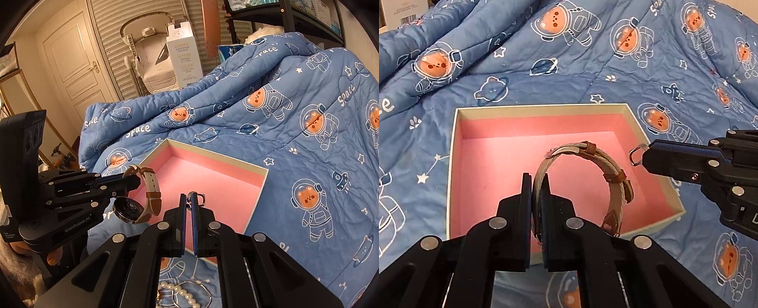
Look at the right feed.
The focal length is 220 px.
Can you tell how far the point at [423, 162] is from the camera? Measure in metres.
Approx. 0.198 m.
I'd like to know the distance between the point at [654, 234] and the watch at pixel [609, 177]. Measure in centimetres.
Approx. 13.8 cm.
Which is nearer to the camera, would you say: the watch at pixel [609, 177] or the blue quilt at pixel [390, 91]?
The watch.
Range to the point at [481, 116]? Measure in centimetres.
Approx. 21.5 cm.
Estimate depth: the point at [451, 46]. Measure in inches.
Approx. 9.8 in.
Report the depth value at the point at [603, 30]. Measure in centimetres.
Approx. 34.2 cm.
